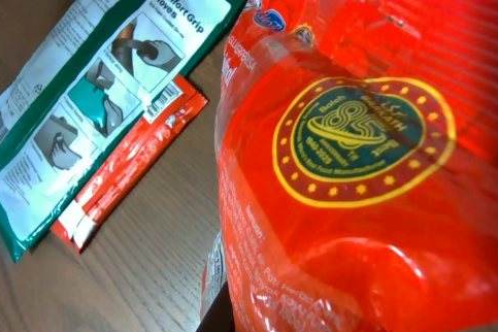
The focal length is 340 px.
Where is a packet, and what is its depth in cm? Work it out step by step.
Position in the image: (179, 104)
Endpoints: (64, 240), (192, 87)
Size in the image = √((192 - 64)² + (240 - 87)²) = 199 px
Real size ≈ 15.2 cm
Distance from the camera = focal length · real size / size in the image = 340 · 15.2 / 199 = 26.0 cm
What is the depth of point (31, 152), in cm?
26.4
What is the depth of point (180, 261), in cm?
22.8
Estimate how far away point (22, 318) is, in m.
0.267
